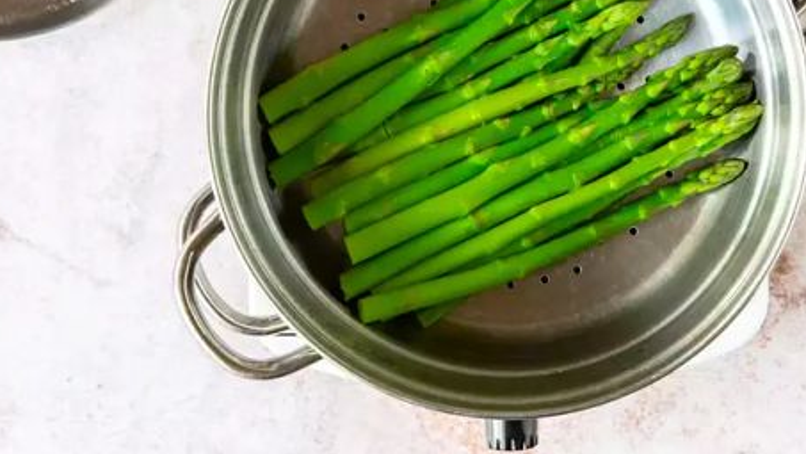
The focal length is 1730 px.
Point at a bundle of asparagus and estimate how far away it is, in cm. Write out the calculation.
Location: (509, 118)
Edges: (310, 225), (687, 18)
Span in pixels = √((687 - 310)² + (225 - 18)²) = 430 px
Actual span ≈ 15.8 cm
Depth = focal length × actual span / span in pixels = 1730 × 15.8 / 430 = 63.6 cm
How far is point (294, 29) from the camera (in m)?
0.65
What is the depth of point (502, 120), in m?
0.63
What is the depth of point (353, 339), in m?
0.61
